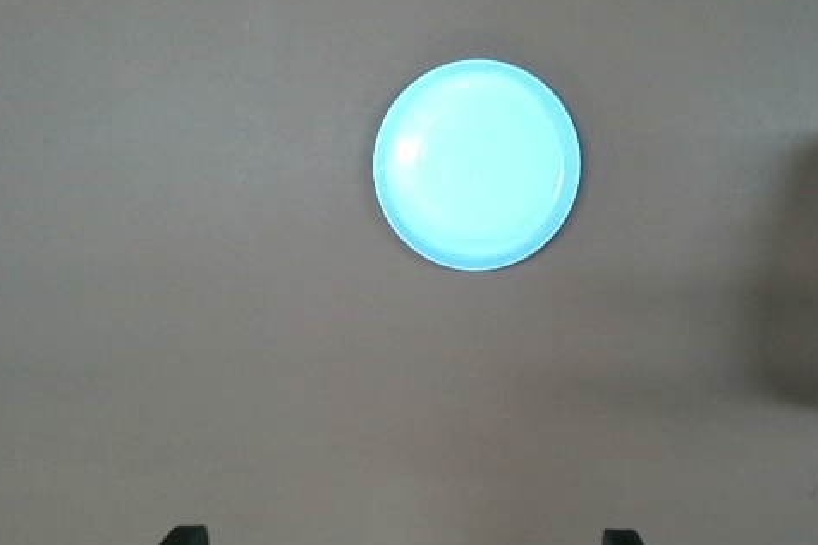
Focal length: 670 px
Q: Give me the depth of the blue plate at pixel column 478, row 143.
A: That's 60.0 cm.
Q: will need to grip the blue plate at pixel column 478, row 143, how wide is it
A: About 18.5 cm across.
